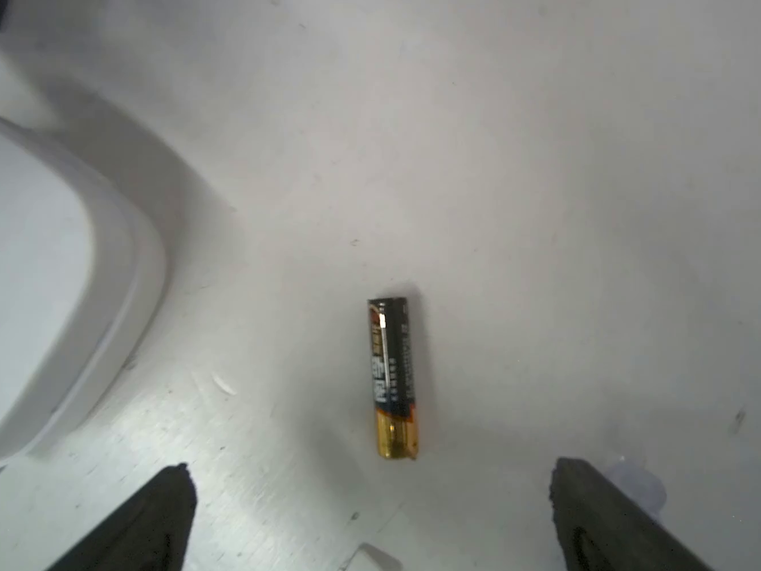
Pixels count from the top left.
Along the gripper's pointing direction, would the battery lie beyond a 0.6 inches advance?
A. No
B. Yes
B.
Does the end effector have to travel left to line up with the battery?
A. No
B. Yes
A.
